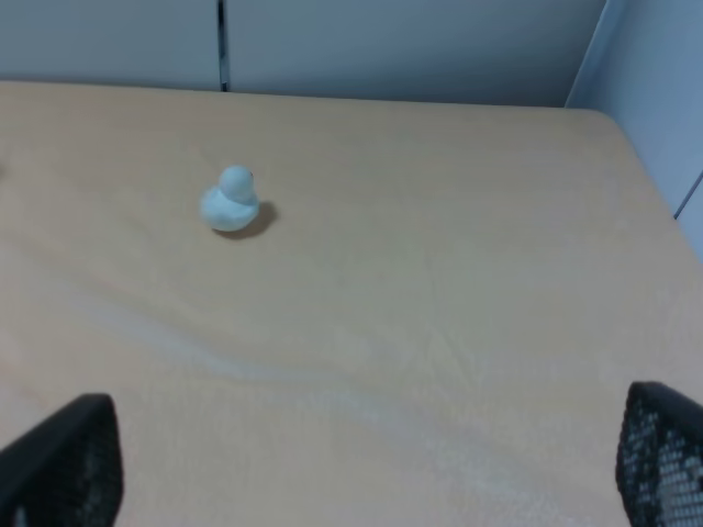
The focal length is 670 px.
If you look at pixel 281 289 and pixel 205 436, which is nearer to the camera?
pixel 205 436

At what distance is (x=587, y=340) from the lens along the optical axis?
495 mm

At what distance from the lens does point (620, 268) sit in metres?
0.551

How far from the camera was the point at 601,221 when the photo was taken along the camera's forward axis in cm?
58.8

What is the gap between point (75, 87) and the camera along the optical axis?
633mm

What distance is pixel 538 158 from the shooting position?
2.097ft

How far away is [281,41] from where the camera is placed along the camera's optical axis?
2.105 ft

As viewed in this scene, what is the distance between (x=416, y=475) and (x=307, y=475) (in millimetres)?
66

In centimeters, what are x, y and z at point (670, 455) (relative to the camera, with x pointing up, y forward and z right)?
(-2.7, 9.5, 4.4)

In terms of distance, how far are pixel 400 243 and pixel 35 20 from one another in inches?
15.02

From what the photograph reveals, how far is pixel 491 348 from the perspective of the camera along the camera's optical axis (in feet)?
1.573

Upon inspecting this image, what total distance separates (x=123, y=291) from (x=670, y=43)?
20.28 inches

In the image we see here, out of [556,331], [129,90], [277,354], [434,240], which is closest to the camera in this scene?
[277,354]

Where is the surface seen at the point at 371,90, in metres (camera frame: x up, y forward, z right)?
(0.181, 0.698, 0.019)

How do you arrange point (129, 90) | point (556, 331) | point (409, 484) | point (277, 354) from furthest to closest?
point (129, 90), point (556, 331), point (277, 354), point (409, 484)

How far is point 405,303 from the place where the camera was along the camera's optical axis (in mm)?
499

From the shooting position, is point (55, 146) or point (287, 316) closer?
point (287, 316)

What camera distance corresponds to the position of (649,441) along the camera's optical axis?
101 mm

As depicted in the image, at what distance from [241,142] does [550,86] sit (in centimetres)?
35.0

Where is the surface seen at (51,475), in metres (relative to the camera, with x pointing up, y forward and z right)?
(-0.027, 0.085, -0.038)

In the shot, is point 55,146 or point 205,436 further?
point 55,146

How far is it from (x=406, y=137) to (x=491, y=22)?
0.147 m

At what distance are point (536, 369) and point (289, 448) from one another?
0.183 meters
